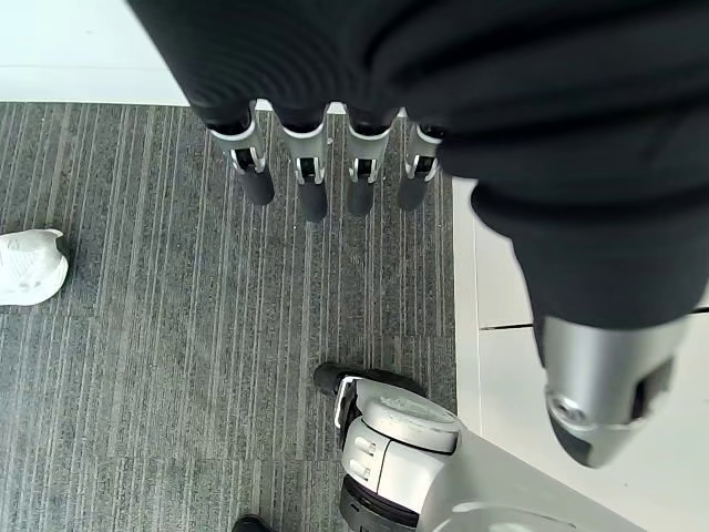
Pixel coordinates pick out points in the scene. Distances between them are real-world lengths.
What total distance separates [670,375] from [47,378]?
2.611 feet

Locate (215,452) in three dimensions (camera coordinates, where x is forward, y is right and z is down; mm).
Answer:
(584, -246, 280)

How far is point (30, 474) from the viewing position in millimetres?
565

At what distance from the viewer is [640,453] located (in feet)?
0.87

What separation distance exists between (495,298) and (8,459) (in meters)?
0.82

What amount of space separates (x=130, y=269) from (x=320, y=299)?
0.34m

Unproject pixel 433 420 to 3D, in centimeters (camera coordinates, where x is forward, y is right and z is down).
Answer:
(25.3, 5.2, 9.8)

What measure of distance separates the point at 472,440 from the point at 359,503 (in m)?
0.09

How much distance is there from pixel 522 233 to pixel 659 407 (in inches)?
11.01

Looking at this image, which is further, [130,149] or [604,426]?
[130,149]

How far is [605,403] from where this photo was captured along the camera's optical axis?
0.277 ft

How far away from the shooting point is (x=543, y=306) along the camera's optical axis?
78 millimetres

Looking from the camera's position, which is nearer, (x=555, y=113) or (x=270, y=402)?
(x=555, y=113)

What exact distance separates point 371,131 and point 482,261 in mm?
432

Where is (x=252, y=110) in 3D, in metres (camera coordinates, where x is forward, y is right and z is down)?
(0.114, -0.036, -0.057)

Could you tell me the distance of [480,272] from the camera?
1.769ft

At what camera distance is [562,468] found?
343 millimetres

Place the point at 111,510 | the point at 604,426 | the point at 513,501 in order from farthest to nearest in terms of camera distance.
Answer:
the point at 111,510 → the point at 513,501 → the point at 604,426

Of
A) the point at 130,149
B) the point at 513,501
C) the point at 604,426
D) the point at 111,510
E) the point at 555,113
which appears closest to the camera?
the point at 555,113

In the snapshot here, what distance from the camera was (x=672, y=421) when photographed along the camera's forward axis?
243mm

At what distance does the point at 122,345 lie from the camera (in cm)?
59.7

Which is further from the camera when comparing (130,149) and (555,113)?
(130,149)

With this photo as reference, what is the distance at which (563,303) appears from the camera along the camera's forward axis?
0.238ft
